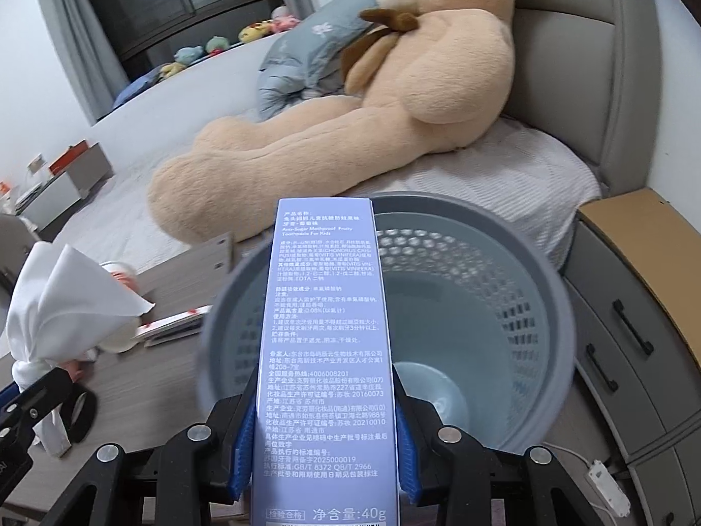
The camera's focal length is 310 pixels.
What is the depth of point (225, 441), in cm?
7.5
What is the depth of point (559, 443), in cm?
54.6
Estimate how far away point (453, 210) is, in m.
0.24
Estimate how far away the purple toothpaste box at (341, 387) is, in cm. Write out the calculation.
Real span ~ 4.3 cm
Endpoints: (257, 387), (393, 387)
Apparent span = 393 - 257 = 136 px
Depth = focal length * real span / apparent span = 310 * 4.3 / 136 = 9.8 cm
